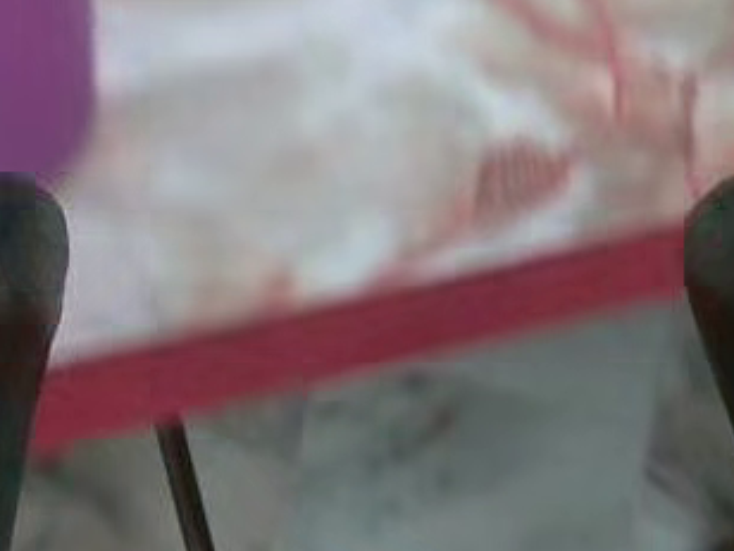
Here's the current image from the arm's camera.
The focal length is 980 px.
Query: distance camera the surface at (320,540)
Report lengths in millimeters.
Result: 905 mm
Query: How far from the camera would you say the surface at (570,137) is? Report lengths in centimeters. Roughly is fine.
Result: 18 cm
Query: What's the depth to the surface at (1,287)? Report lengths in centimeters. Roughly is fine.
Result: 8 cm
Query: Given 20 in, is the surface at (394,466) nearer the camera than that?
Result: No
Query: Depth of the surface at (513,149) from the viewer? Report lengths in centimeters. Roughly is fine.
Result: 18 cm
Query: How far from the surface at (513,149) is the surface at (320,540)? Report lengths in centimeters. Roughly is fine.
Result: 77 cm
